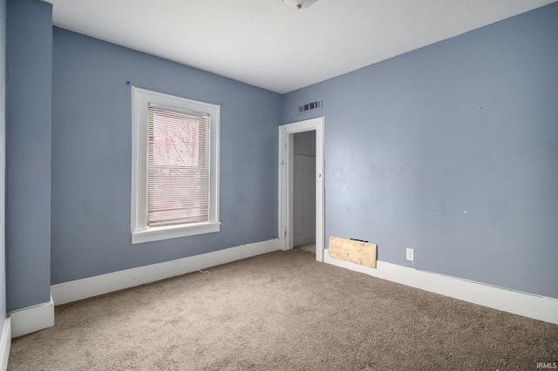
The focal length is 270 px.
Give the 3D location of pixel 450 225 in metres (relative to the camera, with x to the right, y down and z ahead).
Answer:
(1.82, 0.42, 2.87)

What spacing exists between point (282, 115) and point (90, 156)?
9.79 feet

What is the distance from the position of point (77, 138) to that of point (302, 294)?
286 cm

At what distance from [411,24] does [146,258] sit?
382cm

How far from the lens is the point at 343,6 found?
7.69ft

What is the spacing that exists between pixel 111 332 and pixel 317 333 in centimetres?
166

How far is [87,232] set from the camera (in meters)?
2.84

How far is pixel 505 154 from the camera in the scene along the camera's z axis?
8.34ft

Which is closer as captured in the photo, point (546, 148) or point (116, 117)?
point (546, 148)

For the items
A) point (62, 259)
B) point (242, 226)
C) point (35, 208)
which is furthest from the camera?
point (242, 226)

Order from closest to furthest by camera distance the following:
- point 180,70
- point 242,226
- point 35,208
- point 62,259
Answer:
point 35,208, point 62,259, point 180,70, point 242,226

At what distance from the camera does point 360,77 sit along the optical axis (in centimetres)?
367

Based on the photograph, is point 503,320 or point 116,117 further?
point 116,117

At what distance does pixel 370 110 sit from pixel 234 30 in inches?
76.7

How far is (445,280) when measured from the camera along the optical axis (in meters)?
2.87

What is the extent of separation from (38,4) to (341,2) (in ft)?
8.34

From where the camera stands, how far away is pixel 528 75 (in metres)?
2.43

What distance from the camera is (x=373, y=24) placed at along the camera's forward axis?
8.59 ft

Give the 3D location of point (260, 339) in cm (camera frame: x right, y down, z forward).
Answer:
(-14, 118, 207)

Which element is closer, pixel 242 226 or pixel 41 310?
pixel 41 310

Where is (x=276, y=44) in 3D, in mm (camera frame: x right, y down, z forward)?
(-24, -1580, 3021)

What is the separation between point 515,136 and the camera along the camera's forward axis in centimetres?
249

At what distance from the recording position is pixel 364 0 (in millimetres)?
2254
